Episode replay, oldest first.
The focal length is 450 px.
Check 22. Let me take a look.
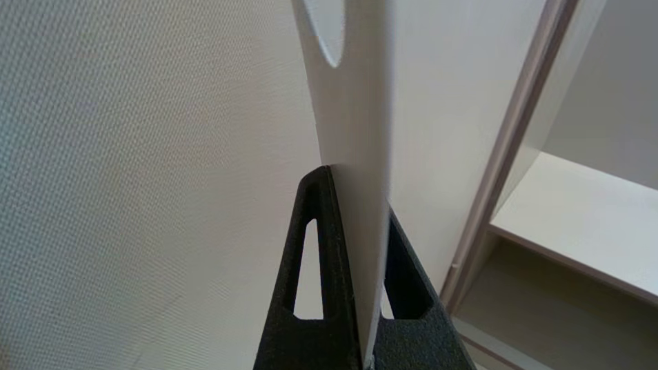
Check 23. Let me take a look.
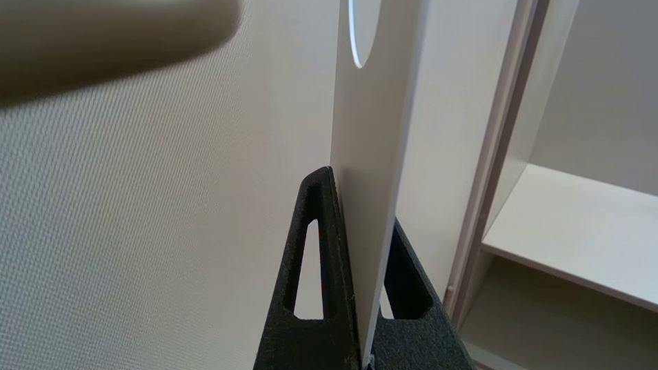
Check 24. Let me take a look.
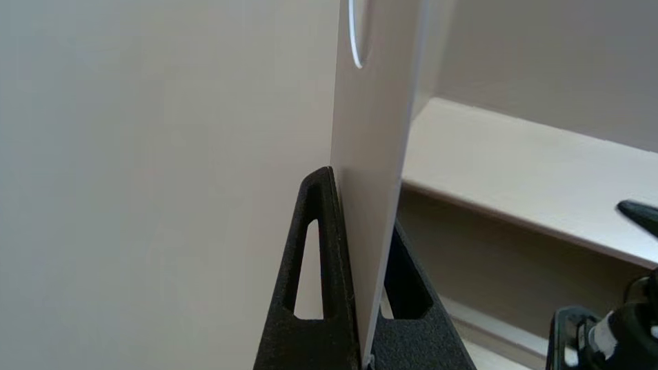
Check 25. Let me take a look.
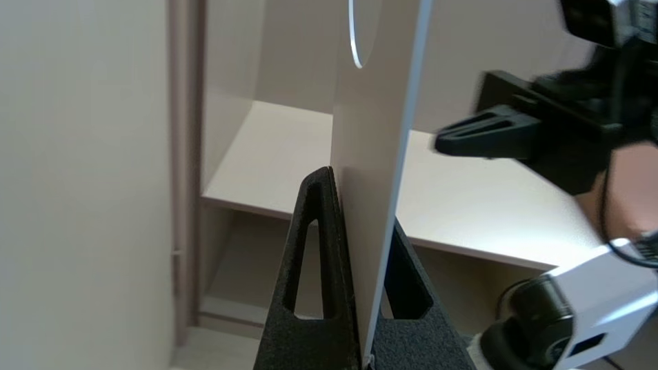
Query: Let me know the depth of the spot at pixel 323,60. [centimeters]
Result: about 103.9 cm
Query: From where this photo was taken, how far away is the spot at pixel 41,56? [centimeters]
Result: about 34.3 cm
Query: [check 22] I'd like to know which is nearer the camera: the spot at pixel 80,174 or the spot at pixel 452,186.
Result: the spot at pixel 80,174
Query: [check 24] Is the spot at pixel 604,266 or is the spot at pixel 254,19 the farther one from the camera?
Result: the spot at pixel 604,266
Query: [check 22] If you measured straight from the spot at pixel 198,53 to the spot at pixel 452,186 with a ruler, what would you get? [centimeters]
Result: about 56.6 cm
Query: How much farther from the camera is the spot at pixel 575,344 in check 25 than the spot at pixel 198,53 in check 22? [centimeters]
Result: 28.5 cm
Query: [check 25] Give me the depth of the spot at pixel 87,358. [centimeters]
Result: about 51.8 cm
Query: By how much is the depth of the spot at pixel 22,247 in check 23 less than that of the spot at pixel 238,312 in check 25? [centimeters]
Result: 82.7 cm
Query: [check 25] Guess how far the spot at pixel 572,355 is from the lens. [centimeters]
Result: about 46.3 cm
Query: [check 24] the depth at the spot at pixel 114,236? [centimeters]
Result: about 40.0 cm
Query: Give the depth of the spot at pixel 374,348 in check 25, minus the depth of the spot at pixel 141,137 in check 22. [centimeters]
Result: -8.5 cm
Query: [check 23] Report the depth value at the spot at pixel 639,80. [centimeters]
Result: about 102.1 cm
